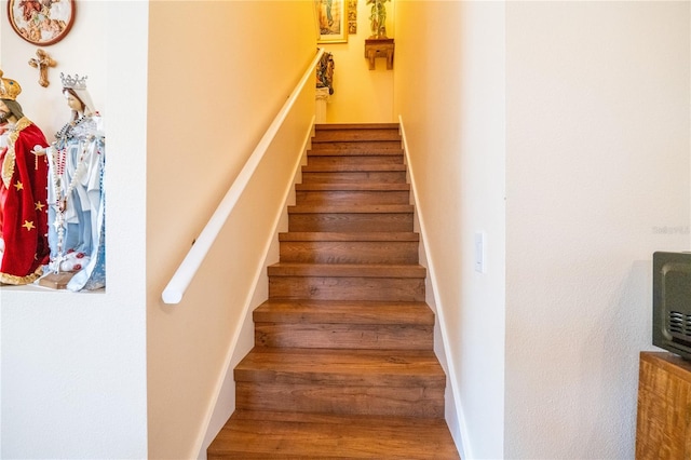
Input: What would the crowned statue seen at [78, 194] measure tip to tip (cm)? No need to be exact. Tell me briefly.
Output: That's around 76cm.
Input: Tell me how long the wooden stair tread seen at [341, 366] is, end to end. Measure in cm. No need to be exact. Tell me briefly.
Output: I'd put the wooden stair tread seen at [341, 366] at 92cm.
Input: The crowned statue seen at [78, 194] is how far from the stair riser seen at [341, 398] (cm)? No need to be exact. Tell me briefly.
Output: Just about 130cm.
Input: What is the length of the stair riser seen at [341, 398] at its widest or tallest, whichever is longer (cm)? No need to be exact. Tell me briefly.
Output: My estimate is 90cm.
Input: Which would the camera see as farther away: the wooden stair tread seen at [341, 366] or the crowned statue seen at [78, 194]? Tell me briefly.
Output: Looks like the wooden stair tread.
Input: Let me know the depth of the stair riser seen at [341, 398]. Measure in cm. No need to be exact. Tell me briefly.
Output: Estimated at 162cm.
